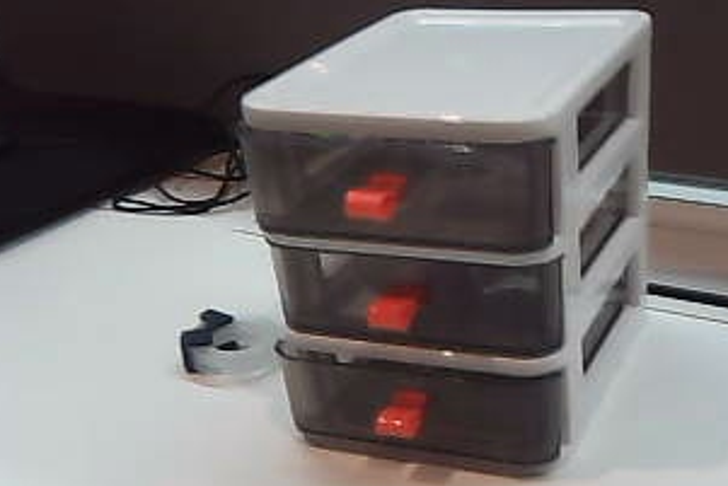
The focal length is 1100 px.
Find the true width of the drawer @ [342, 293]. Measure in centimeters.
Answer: 3.7 cm
